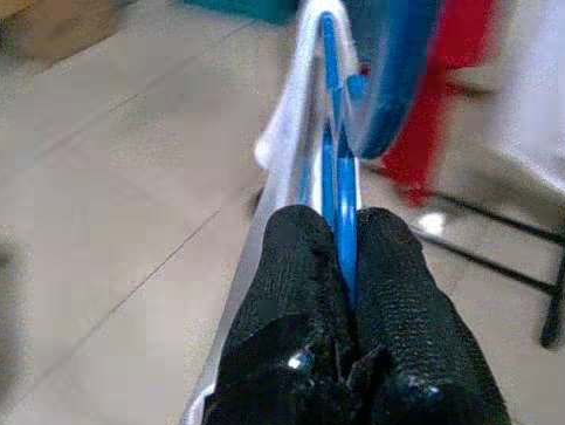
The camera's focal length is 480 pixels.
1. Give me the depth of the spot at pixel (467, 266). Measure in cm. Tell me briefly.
The spot at pixel (467, 266) is at a depth of 101.1 centimeters.
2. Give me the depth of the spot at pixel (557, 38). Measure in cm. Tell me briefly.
The spot at pixel (557, 38) is at a depth of 72.1 centimeters.
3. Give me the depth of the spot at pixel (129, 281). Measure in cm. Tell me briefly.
The spot at pixel (129, 281) is at a depth of 102.6 centimeters.
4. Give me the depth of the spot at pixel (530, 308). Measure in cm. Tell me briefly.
The spot at pixel (530, 308) is at a depth of 93.2 centimeters.
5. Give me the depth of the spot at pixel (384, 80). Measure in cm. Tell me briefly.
The spot at pixel (384, 80) is at a depth of 6.3 centimeters.
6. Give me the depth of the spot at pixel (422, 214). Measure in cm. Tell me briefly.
The spot at pixel (422, 214) is at a depth of 112.2 centimeters.
